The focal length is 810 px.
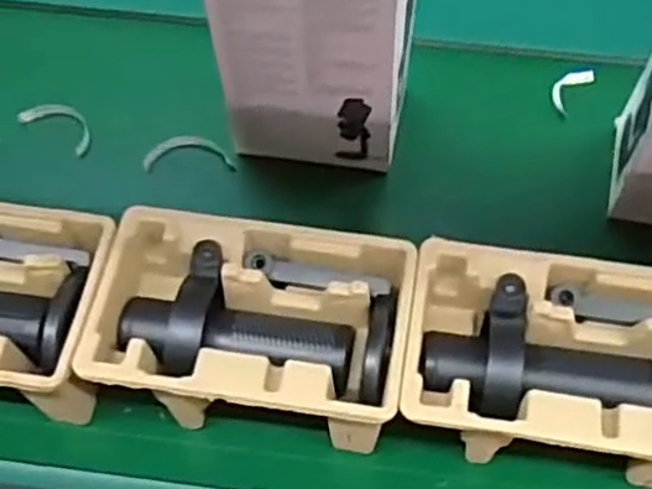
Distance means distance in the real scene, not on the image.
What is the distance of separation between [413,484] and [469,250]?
0.192m

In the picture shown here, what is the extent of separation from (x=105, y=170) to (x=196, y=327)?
287 mm

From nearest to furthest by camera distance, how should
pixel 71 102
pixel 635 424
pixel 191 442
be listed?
pixel 635 424, pixel 191 442, pixel 71 102

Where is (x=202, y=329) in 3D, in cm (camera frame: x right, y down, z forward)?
(-8.9, 6.3, 58.2)

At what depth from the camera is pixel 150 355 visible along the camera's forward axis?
57.7 centimetres

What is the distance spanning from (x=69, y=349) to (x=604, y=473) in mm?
416

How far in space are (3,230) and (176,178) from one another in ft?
0.642

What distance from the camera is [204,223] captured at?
62.6 centimetres

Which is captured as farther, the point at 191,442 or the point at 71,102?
the point at 71,102

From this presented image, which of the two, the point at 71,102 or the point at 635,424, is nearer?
the point at 635,424

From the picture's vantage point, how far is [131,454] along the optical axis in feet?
2.143

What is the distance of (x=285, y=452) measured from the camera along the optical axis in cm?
64.9

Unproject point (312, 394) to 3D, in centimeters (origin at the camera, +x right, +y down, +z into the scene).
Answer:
(-0.9, 10.3, 54.7)

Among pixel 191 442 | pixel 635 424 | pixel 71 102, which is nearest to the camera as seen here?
pixel 635 424

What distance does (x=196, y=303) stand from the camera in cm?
59.4

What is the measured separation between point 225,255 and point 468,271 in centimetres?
18.3

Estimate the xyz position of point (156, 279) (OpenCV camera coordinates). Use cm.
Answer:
(-13.7, 3.0, 66.2)

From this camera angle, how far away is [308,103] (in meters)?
0.726

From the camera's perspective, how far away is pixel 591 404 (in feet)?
1.773

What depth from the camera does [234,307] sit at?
62.0cm

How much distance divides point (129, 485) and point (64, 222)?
21.0 cm

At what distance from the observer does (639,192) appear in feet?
2.471
